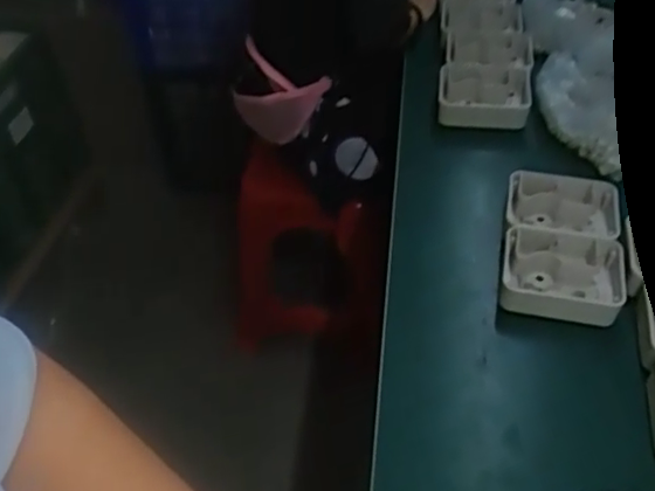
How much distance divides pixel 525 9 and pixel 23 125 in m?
1.097

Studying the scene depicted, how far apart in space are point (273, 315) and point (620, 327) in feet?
2.715

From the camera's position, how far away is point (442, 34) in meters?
1.031

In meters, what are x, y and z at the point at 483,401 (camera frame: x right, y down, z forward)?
(0.158, 0.158, 0.694)

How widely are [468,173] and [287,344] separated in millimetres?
667

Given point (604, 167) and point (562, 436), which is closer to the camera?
point (562, 436)

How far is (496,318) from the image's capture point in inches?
29.47

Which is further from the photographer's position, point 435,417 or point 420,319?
point 420,319

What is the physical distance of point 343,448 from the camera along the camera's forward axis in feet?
2.884

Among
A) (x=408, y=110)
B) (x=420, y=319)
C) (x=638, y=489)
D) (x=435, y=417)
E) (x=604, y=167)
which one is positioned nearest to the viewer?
(x=638, y=489)

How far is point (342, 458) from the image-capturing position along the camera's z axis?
0.871 m

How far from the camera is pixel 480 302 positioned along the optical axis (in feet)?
2.512

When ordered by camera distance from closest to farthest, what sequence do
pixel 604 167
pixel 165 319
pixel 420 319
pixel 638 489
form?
pixel 638 489
pixel 420 319
pixel 604 167
pixel 165 319

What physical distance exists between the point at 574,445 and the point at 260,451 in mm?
922

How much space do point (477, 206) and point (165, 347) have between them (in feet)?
2.727

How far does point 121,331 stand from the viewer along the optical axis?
4.692 feet

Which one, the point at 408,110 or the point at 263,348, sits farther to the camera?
the point at 263,348

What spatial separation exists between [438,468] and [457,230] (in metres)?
0.305

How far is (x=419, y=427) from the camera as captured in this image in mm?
671

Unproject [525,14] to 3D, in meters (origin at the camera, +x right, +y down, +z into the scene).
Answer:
(0.305, -0.355, 1.057)

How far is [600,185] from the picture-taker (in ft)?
2.636

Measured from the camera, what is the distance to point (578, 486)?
0.619 metres

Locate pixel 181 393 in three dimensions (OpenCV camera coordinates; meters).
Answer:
(-0.309, 0.314, 1.458)
